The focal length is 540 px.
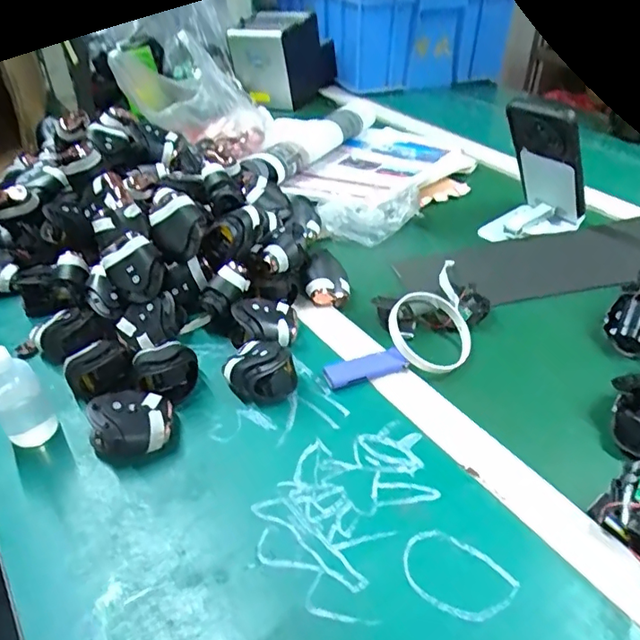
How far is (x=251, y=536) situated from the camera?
1.228ft

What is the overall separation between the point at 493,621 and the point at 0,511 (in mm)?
350

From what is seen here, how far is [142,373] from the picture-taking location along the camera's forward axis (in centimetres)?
45.2

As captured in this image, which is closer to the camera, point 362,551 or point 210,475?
point 362,551

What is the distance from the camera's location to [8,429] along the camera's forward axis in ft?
1.418

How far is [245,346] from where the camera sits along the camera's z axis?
0.492m

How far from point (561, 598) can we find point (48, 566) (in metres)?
0.331

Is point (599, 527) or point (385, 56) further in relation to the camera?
point (385, 56)

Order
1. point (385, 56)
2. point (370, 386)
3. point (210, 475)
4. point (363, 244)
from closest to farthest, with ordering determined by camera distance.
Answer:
point (210, 475) < point (370, 386) < point (363, 244) < point (385, 56)

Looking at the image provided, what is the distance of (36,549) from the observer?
376mm

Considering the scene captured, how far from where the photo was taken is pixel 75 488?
40.9 centimetres

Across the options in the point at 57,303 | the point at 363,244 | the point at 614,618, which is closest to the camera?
the point at 614,618

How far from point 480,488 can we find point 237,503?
0.584 feet

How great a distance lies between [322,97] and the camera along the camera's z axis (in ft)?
3.661

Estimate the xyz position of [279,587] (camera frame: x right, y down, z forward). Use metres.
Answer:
(-0.026, 0.169, 0.345)

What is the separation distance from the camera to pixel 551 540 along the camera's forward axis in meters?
0.365

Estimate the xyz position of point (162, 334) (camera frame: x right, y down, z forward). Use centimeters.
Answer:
(-14.6, 1.4, 50.6)

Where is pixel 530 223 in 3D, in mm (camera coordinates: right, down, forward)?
(264, -121, 684)

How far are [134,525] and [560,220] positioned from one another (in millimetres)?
611

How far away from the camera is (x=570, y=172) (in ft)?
2.120

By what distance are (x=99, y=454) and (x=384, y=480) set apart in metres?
0.221

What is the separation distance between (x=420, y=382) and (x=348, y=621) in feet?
0.712

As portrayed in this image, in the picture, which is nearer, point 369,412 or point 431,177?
point 369,412
